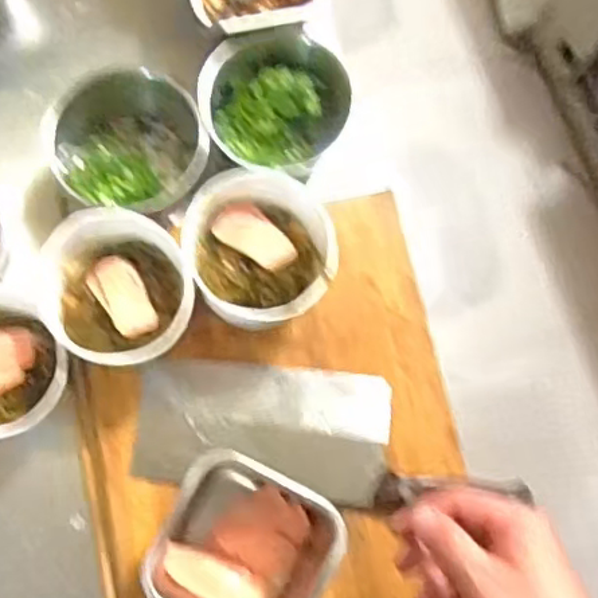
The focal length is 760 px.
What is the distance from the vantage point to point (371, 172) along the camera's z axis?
5.804ft

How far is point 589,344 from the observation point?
1.580m

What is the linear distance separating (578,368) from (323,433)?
1.082 m

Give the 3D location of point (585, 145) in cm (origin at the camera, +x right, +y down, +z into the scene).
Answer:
(59.3, -31.9, 168.4)

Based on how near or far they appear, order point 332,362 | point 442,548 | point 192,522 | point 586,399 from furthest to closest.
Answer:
1. point 586,399
2. point 332,362
3. point 192,522
4. point 442,548

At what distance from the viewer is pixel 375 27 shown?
172.0cm

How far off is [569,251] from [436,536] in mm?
1269

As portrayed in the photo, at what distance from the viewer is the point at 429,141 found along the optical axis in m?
1.713

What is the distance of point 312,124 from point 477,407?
1132 mm

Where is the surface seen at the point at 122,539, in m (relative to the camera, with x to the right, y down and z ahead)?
(-0.146, 0.199, 0.607)

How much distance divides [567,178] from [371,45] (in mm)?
510

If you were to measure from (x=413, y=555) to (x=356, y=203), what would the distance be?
0.319 meters

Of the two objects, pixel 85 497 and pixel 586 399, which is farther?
pixel 586 399

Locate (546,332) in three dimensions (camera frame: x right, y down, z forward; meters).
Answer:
(0.500, 0.072, 1.620)

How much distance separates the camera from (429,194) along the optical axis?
1726mm

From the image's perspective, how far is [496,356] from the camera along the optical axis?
1680 millimetres

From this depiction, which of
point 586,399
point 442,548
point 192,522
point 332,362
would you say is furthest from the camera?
point 586,399

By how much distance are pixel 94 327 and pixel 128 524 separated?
6.57 inches

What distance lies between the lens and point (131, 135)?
0.718 metres

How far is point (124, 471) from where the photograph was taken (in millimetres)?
621

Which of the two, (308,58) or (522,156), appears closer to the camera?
(308,58)

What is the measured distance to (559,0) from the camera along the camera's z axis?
5.162 ft
